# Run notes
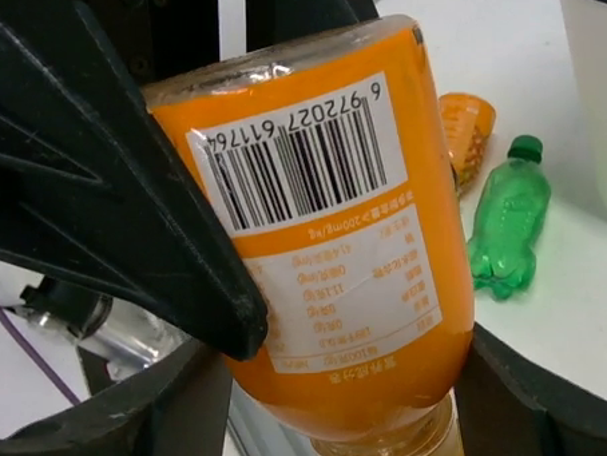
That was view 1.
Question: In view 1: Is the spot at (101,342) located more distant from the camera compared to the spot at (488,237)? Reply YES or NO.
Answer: YES

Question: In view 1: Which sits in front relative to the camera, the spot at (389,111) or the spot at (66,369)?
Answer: The spot at (389,111) is nearer.

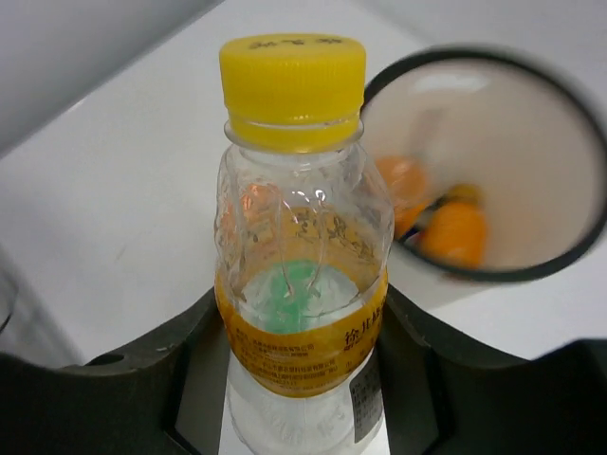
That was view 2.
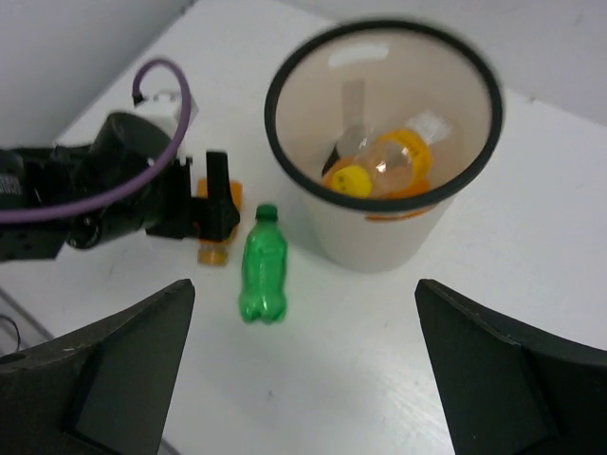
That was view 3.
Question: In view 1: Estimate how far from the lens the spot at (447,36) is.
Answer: It's about 68 cm away.

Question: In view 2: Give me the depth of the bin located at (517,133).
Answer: Estimated at 33 cm.

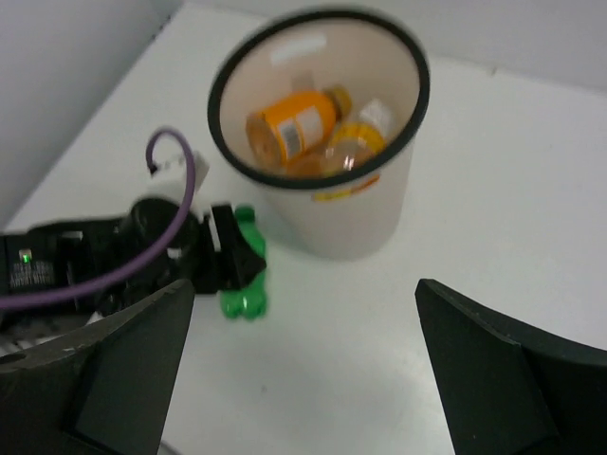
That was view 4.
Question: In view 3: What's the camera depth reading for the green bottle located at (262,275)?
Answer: Roughly 47 cm.

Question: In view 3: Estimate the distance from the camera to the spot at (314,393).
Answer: It's roughly 45 cm from the lens.

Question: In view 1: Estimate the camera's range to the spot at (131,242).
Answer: I'd say 10 cm.

